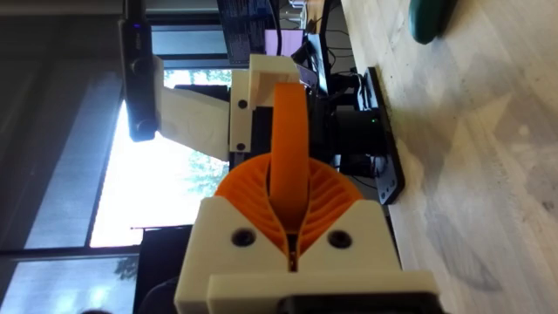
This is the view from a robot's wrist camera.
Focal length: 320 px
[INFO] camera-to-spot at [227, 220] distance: 0.4 feet
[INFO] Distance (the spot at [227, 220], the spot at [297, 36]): 3.4 feet
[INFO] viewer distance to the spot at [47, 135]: 8.1 feet
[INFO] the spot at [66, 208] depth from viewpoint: 7.5 feet
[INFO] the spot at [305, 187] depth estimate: 0.4 feet
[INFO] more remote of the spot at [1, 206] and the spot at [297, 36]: the spot at [1, 206]
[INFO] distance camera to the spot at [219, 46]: 10.4 feet
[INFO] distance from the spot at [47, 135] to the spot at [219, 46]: 5.4 feet
